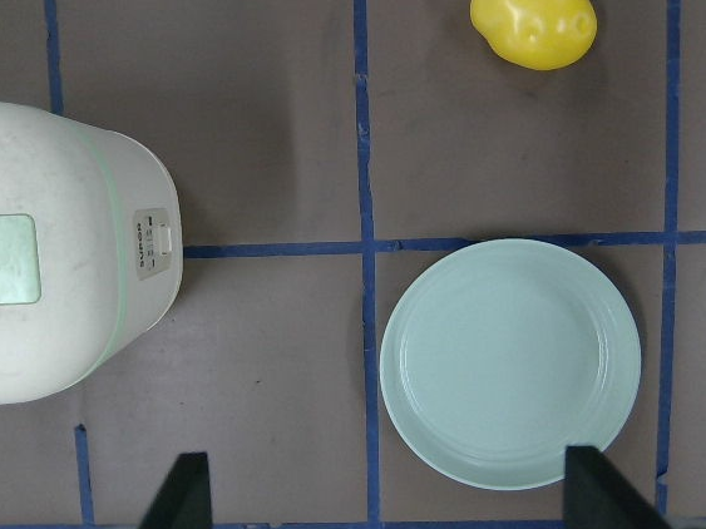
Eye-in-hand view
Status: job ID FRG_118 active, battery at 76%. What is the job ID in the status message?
FRG_118
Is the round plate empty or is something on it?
The plate is empty.
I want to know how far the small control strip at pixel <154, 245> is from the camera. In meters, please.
About 0.371 metres
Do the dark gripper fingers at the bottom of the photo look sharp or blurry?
The gripper fingers look blurry.
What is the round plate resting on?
A brownish surface with blue lines
